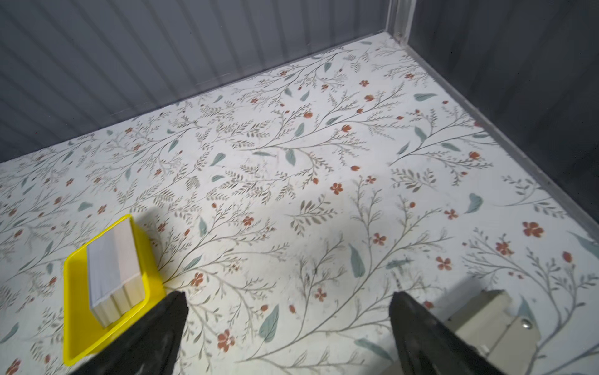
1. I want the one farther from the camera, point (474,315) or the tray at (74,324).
Between the tray at (74,324) and point (474,315), the one that lies farther from the camera is the tray at (74,324).
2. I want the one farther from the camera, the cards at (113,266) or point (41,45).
Between point (41,45) and the cards at (113,266), the one that lies farther from the camera is point (41,45).
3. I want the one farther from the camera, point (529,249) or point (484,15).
Between point (484,15) and point (529,249), the one that lies farther from the camera is point (484,15).
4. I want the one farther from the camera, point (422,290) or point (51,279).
Between point (51,279) and point (422,290), the one that lies farther from the camera is point (51,279).
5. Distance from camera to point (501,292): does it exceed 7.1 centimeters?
yes
